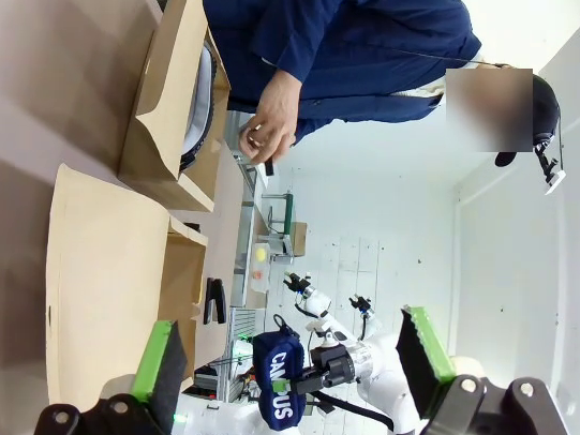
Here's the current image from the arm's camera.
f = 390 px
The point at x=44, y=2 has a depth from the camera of 0.27 metres.
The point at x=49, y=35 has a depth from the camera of 0.30 metres.
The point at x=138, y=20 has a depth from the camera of 0.47 metres.
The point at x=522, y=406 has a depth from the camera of 0.08 metres.
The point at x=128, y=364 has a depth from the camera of 0.35 metres.
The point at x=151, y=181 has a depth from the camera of 0.48 metres.
